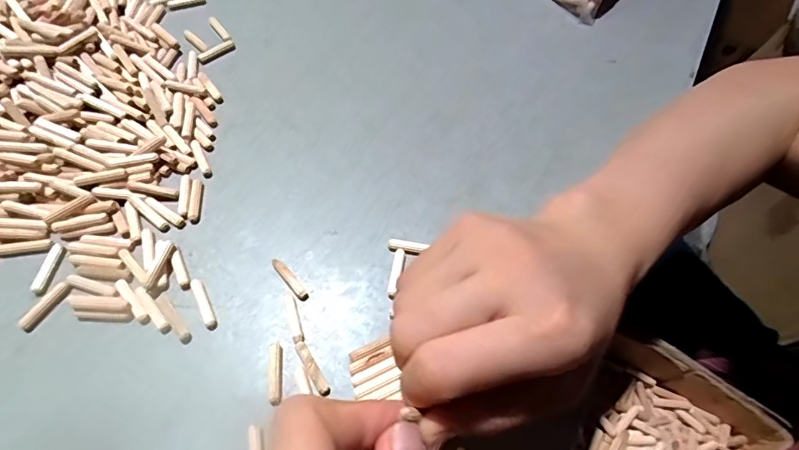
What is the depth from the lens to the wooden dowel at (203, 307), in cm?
25.7
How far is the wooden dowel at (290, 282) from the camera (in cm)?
26.5
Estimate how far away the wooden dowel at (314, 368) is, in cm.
24.2
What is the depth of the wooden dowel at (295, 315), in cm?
25.4
